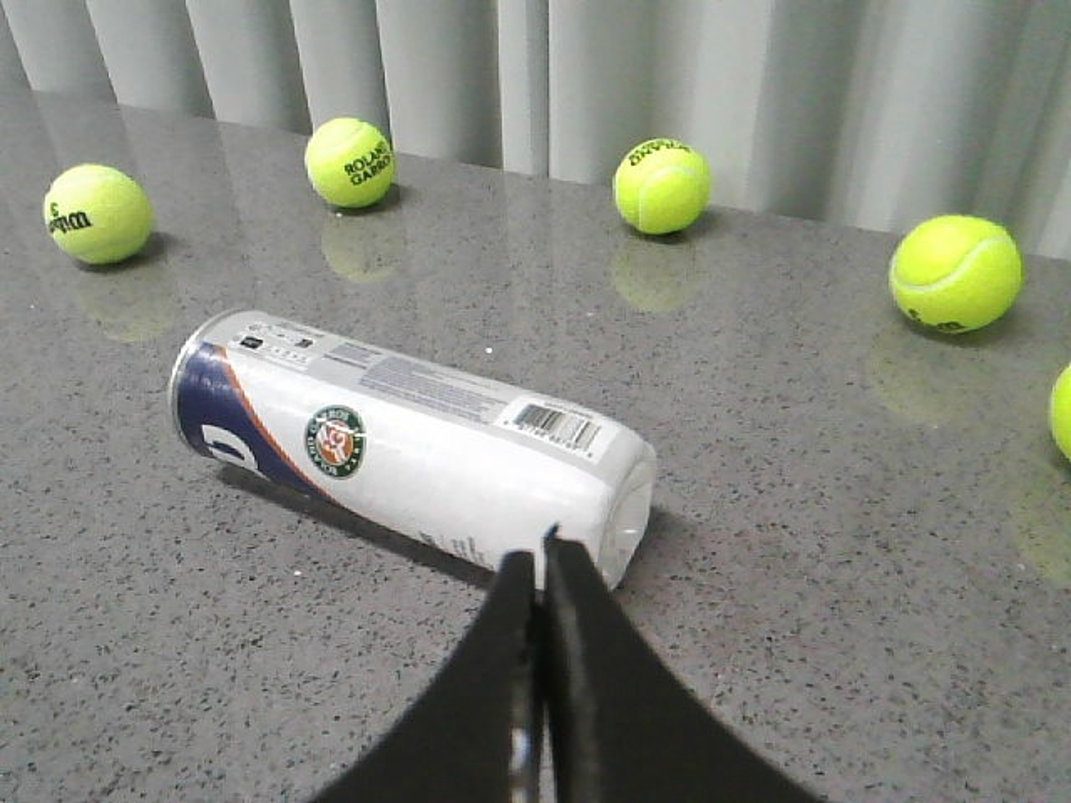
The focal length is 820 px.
The can — how wide is it in reality? Answer in a sentence.
Answer:
The estimated width of the can is 70 mm.
Need the can's length. Answer in a sentence.
Answer:
Based on the photo, the length of the can is estimated at 214 mm.
Give me the depth of the can. Answer in a sentence.
Answer:
From the look of it, the can is 309 mm from the camera.
